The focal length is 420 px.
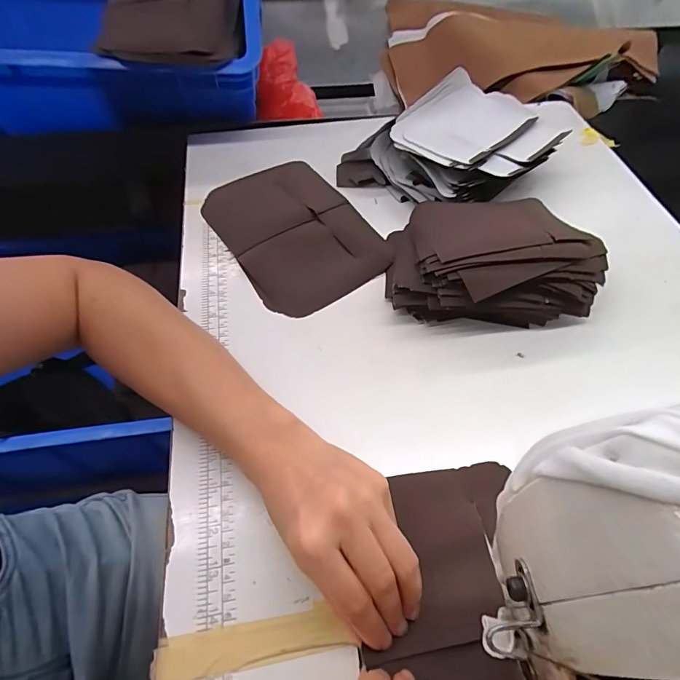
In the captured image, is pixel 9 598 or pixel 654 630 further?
pixel 9 598

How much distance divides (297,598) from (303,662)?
32 millimetres

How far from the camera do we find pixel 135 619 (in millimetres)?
399

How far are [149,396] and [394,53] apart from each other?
2.308 ft

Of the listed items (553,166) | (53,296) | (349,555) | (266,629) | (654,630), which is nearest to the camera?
(654,630)

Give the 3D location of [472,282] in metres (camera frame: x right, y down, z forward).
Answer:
(0.107, -0.046, 0.338)

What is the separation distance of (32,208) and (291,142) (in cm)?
39.7

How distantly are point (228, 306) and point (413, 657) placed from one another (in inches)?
11.59

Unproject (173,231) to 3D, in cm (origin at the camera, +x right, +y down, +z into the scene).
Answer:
(-25.0, -16.2, 62.8)

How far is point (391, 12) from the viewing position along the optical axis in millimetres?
706

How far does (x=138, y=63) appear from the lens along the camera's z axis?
1.470ft

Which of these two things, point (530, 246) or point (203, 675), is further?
point (530, 246)

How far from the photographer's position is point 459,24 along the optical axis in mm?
693

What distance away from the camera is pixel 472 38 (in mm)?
729

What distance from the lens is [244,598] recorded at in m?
0.254

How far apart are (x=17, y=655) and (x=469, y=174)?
563 mm

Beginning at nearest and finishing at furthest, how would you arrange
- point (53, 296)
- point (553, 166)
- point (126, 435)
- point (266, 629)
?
point (266, 629)
point (53, 296)
point (553, 166)
point (126, 435)

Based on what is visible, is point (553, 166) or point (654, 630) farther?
point (553, 166)

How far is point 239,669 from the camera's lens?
23.5cm

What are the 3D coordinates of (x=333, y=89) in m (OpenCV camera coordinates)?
(-0.011, -0.407, 0.681)

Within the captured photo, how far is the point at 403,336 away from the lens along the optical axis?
0.367 meters

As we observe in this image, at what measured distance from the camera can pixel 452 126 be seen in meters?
0.491

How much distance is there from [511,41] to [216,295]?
740 millimetres
